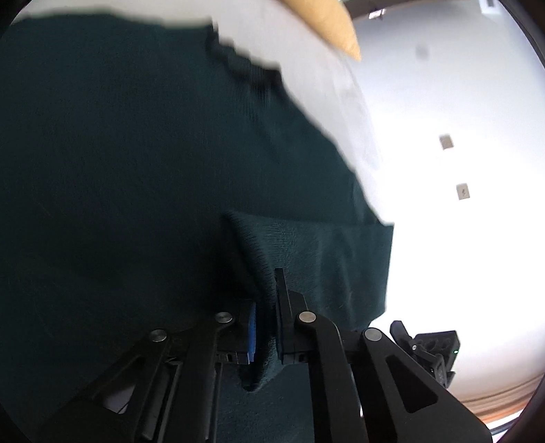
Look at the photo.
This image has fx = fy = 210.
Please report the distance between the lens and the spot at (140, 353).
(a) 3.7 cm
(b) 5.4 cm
b
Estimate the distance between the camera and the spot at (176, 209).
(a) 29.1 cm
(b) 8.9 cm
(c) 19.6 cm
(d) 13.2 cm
d
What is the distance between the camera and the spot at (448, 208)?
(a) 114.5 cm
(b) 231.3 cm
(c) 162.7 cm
a
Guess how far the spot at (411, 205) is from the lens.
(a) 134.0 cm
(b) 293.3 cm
a
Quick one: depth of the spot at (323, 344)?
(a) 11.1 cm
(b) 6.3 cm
b
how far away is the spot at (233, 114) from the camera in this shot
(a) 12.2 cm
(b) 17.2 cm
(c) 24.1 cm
b
